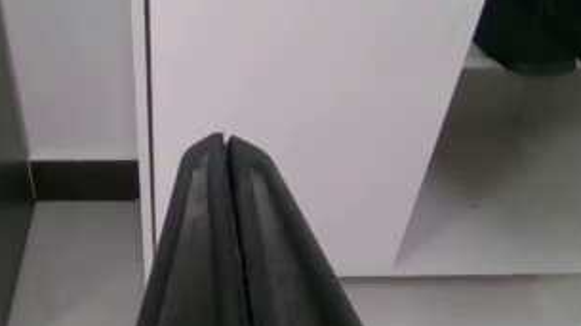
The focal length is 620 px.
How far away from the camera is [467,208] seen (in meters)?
0.80

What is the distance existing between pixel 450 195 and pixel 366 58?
1.018 feet

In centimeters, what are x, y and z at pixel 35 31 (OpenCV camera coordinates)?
(-32.9, -17.1, 77.2)

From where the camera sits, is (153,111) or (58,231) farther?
(58,231)

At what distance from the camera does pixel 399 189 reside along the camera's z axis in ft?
2.10

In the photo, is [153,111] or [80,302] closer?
[153,111]

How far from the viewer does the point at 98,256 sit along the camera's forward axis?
837 mm

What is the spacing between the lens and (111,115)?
865mm

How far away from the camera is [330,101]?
57.8cm

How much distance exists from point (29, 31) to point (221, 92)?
36.1cm

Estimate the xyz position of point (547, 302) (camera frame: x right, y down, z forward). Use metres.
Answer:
(0.295, 0.165, 0.795)

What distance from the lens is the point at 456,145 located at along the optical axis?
34.46 inches

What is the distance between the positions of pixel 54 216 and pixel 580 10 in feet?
2.30

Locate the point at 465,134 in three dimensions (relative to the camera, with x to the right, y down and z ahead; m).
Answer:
(0.226, -0.037, 0.893)

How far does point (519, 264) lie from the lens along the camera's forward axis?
0.74m

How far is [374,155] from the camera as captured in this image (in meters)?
0.61

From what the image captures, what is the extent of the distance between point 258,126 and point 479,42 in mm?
233

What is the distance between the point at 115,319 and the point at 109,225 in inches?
6.54

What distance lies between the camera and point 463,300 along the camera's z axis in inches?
30.91

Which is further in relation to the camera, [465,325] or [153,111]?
[465,325]

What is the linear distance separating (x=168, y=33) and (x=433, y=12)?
0.22 meters
